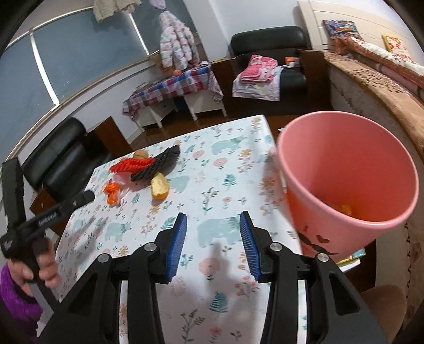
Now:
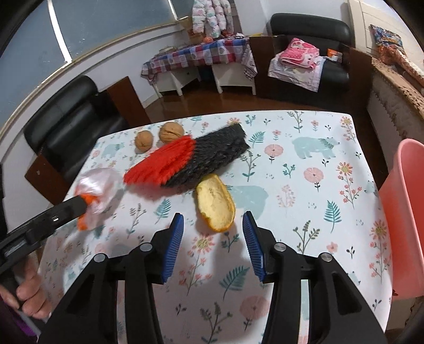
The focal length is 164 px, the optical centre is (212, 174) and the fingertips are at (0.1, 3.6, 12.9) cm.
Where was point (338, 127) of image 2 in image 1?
[248, 127]
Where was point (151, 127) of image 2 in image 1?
[129, 155]
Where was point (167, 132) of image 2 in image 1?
[137, 156]
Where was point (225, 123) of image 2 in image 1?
[172, 144]
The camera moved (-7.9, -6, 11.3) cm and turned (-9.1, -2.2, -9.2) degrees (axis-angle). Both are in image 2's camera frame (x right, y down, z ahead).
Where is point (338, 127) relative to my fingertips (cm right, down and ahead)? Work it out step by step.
Same point in image 1: (248, 127)
Lens distortion: too large to triangulate
Depth by eye ≈ 17.6 cm
Right of the camera ≈ 17.9 cm
Down from the camera ≈ -6.7 cm
Offset = (right, down, depth) - fingertips = (17.9, -6.7, 17.6) - (0.1, 3.6, 12.9) = (17.8, -10.3, 4.7) cm
Is that point where the fingertips would close? no
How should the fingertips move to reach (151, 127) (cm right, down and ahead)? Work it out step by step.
Same point in image 1: (129, 155)
Lens distortion: too large to triangulate
Depth by eye ≈ 27.6 cm
Right of the camera ≈ -11.2 cm
Down from the camera ≈ -8.6 cm
Offset = (right, down, depth) - fingertips = (-11.2, -8.6, 27.6) - (0.1, 3.6, 12.9) = (-11.3, -12.2, 14.7) cm
Is that point where the fingertips would close? no
